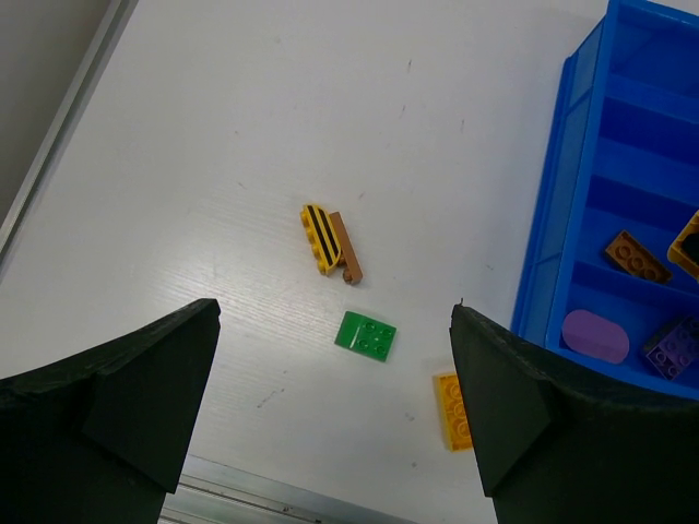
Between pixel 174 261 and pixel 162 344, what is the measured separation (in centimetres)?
31.3

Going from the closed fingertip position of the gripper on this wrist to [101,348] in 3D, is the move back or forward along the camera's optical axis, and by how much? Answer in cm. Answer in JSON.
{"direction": "back", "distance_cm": 5.0}

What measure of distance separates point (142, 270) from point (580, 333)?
0.396 metres

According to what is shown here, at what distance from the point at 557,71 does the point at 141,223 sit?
0.464 m

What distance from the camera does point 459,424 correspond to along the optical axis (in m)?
0.364

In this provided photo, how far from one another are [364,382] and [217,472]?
0.146 meters

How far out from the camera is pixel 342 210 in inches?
16.45

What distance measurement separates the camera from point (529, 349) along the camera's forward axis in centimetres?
10.1

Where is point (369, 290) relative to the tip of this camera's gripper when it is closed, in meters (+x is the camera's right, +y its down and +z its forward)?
(0.025, 0.007, 0.254)

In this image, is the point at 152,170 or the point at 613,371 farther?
the point at 152,170

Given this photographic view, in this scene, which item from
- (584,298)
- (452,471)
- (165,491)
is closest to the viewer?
(165,491)

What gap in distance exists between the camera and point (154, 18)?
44.9 centimetres

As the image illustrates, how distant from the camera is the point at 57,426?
69 millimetres

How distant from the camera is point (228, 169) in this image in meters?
0.419

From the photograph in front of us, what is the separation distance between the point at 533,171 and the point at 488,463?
1.294ft

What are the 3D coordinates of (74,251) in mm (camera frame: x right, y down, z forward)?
(-254, -13, 393)

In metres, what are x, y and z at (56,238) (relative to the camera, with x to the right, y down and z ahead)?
(-0.273, -0.026, 0.395)

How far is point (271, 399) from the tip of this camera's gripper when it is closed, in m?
0.258

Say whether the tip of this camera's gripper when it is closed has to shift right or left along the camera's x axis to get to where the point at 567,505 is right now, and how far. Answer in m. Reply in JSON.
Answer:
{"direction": "right", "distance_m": 0.044}

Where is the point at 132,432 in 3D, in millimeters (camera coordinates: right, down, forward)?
(-48, 37, 93)

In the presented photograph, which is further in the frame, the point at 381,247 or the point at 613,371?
the point at 381,247

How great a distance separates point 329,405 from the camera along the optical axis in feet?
1.247

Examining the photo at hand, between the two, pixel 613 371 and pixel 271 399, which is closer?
pixel 613 371

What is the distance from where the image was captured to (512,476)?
94 mm

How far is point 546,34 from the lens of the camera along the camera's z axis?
1.565ft

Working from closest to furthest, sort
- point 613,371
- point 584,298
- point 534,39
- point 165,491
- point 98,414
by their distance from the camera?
1. point 98,414
2. point 165,491
3. point 613,371
4. point 584,298
5. point 534,39

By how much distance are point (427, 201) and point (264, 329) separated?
0.200 m
